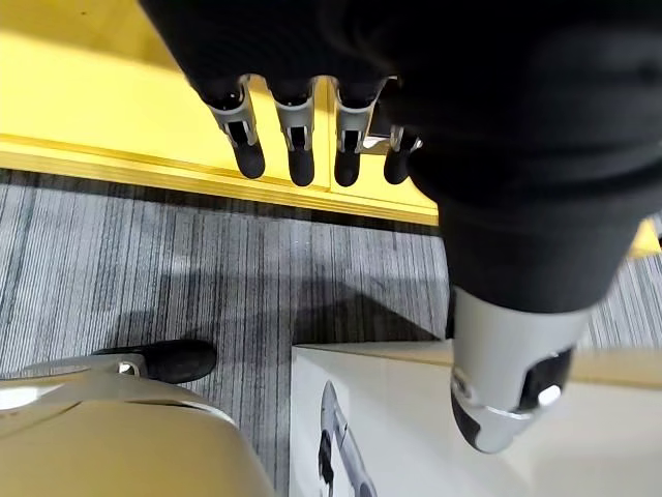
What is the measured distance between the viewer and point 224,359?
0.536m

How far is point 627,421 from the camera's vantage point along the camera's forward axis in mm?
135

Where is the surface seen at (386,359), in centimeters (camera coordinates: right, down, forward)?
(4.5, 10.0, 30.2)

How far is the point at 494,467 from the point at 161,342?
0.496 m

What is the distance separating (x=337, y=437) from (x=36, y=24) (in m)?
0.586

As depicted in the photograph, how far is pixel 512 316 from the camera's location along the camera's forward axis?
0.074 metres

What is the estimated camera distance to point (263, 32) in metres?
0.065

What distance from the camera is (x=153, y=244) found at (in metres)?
0.537

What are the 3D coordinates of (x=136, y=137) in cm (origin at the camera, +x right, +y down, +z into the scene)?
(-23.2, -13.5, 35.7)

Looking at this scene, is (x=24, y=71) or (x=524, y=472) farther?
(x=24, y=71)

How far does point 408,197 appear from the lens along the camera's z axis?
0.497 metres

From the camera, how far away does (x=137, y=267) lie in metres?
0.520

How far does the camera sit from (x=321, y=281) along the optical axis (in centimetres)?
63.2

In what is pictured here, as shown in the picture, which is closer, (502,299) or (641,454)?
(502,299)

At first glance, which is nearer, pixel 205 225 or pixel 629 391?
pixel 629 391

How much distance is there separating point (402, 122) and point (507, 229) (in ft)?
0.106

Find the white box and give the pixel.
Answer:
[413, 424]

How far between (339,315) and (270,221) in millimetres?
234
